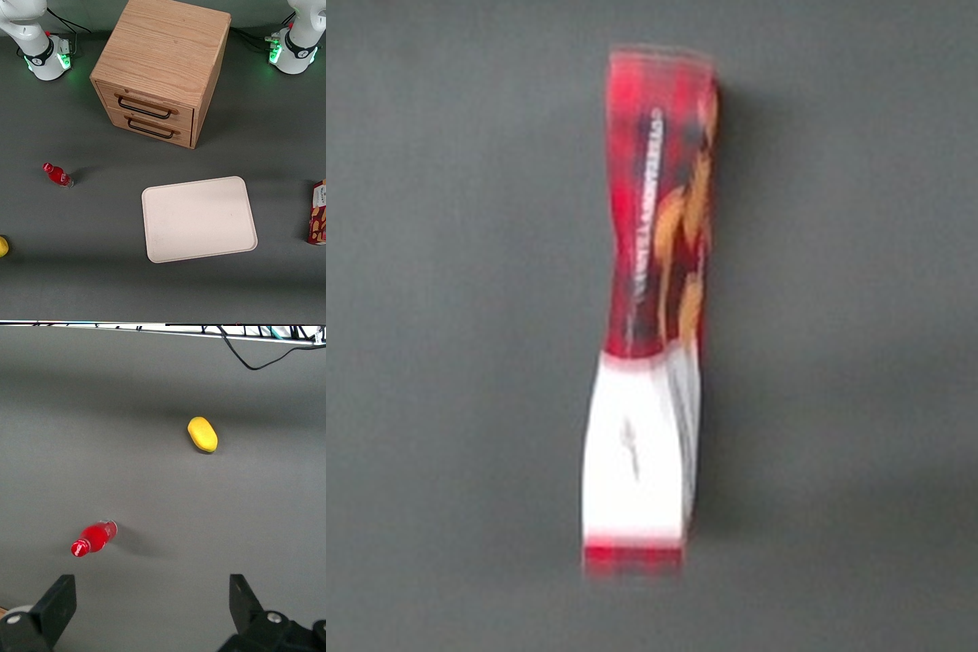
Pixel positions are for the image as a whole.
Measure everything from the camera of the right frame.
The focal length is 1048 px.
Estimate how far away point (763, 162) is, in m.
0.509
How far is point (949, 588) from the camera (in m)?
0.551
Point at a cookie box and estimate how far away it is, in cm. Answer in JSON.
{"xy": [653, 313], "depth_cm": 42.9}
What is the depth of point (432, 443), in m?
0.534
